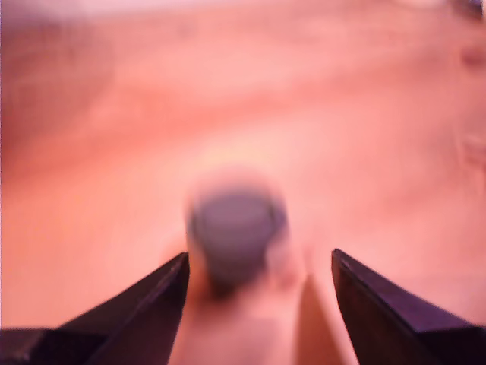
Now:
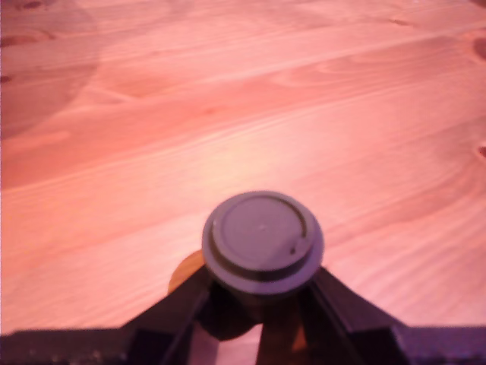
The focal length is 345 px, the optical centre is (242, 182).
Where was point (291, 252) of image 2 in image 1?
moved
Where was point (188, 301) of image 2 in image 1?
on the gripper
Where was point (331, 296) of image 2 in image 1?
on the gripper
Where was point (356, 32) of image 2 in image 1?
[355, 64]
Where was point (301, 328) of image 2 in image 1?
on the gripper
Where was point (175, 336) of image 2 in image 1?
on the gripper
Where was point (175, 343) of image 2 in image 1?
on the gripper
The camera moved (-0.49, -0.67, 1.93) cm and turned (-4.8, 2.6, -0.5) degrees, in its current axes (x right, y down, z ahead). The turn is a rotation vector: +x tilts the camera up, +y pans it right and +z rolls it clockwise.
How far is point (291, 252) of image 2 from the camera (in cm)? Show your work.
Same point in image 1: it moved, so can't triangulate
Estimated depth ≈ 8.4 cm
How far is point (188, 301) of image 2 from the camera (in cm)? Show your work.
Same point in image 1: it moves with the camera, so can't triangulate
Estimated depth ≈ 9.3 cm
